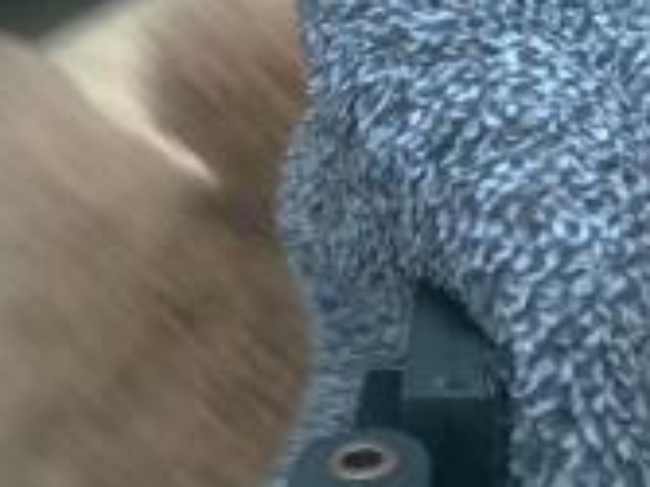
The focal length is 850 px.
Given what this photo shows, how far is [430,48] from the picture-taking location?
3.81 inches

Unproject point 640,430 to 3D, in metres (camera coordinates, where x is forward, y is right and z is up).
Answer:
(0.078, 0.031, -0.018)

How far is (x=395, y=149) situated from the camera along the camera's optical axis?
9.5 centimetres

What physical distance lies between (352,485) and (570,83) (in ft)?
0.163

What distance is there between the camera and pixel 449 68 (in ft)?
0.311

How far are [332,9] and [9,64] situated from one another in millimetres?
192

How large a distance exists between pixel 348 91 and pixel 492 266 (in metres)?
0.029

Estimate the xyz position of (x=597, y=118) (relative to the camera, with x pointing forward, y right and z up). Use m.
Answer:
(0.089, 0.030, 0.014)

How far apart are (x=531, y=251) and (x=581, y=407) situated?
0.66 inches

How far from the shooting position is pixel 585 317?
0.267 ft

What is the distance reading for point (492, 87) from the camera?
92 millimetres

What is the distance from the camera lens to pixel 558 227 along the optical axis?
8.5 centimetres

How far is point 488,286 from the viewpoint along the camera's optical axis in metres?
0.087

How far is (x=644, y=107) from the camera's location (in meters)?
0.092

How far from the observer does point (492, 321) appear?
3.39 inches

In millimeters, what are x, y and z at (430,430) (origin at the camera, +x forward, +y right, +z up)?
(78, 10, -17)
